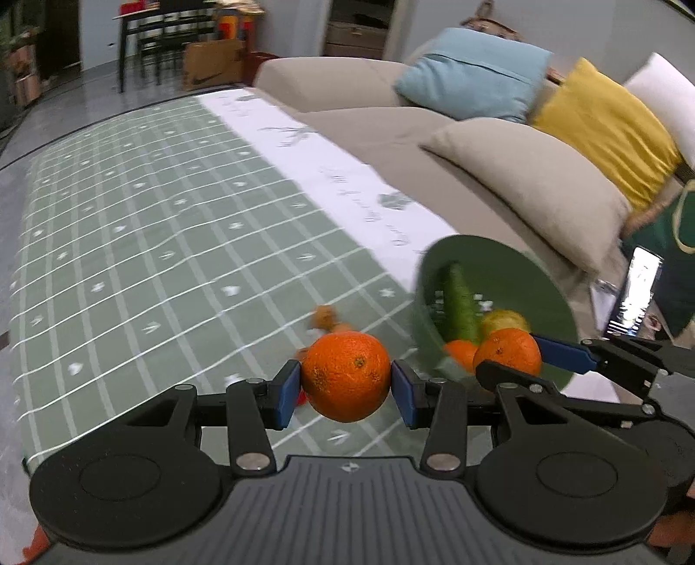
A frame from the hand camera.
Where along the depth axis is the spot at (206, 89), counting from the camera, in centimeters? 187 centimeters
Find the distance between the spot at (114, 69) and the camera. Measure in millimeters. 2407 millimeters
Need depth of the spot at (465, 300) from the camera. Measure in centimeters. 31 centimeters
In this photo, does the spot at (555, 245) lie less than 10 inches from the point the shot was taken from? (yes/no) no
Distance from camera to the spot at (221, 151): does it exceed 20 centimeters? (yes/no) yes
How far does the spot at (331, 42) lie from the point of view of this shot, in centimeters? 261 centimeters
